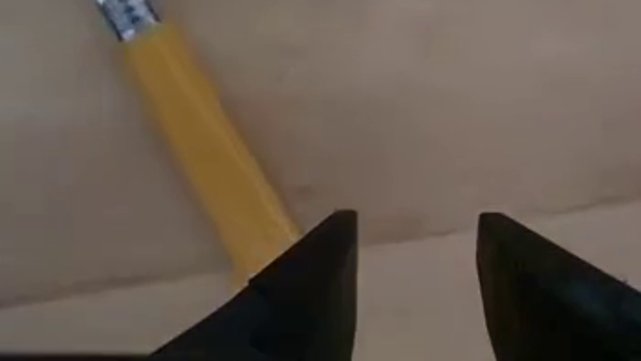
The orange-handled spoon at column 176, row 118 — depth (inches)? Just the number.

5.7

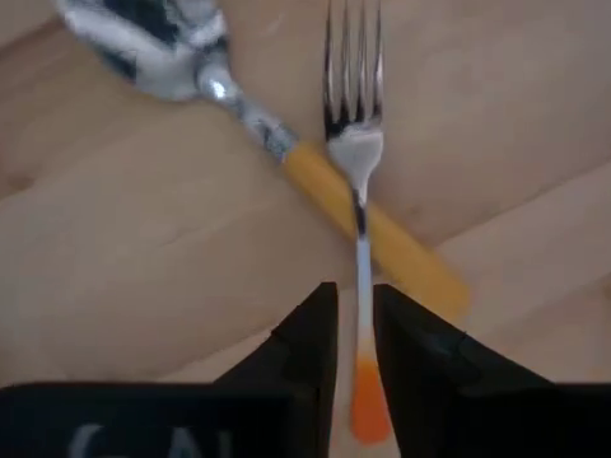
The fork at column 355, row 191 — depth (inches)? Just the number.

6.3

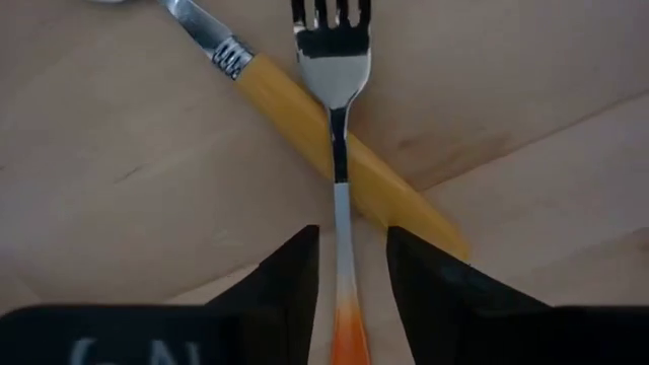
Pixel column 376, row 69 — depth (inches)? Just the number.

3.9

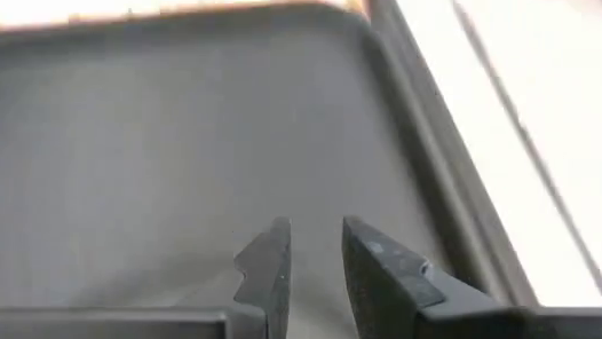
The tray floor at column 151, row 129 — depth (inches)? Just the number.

10.1

